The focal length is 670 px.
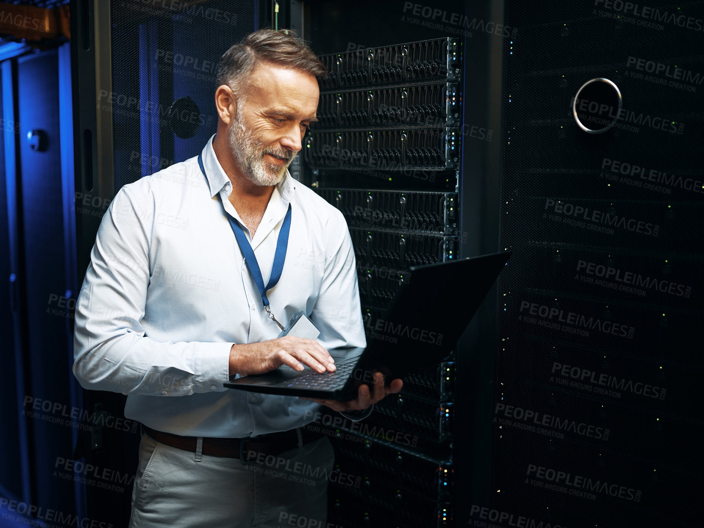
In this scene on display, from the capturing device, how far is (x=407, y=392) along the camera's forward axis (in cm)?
209

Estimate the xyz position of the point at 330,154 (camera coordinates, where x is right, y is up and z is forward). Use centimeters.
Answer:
(-7, 38, 233)

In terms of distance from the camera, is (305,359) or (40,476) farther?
(40,476)

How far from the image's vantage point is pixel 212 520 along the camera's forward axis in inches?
66.6

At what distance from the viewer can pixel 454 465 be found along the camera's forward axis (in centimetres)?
199

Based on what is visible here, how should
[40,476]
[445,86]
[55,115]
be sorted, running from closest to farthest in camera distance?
1. [445,86]
2. [55,115]
3. [40,476]

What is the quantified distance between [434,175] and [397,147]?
15 centimetres

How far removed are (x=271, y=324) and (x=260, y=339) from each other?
0.18ft

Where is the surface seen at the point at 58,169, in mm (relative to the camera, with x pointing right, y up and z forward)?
(-1200, 387, 2755)

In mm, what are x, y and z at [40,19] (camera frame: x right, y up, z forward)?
(-1191, 934, 2585)

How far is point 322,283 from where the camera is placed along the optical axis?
1912 mm

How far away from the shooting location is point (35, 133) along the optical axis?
2825 mm

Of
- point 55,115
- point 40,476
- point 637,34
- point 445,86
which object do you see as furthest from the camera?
point 40,476

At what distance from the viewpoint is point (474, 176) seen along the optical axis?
74.3 inches

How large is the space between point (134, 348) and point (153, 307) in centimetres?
18

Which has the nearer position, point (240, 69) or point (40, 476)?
point (240, 69)

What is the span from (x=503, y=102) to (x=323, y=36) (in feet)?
2.66

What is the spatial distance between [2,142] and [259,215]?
6.38 feet

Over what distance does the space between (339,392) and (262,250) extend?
0.63 meters

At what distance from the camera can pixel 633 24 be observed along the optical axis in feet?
5.32

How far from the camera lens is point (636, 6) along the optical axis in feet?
5.30

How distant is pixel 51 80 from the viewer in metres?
2.73

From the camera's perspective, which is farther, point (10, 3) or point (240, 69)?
point (10, 3)
